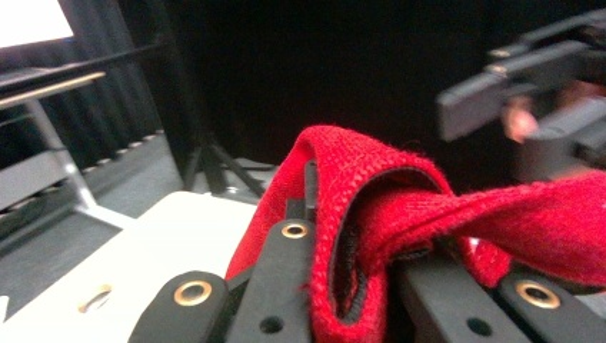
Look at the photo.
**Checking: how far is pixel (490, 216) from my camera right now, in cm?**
6.5 centimetres

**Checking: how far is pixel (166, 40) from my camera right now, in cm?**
128.7 centimetres

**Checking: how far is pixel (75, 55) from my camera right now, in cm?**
186.7 centimetres

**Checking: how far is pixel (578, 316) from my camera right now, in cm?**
5.4 centimetres

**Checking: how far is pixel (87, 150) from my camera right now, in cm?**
206.1 centimetres

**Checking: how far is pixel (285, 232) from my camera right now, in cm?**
7.9 centimetres

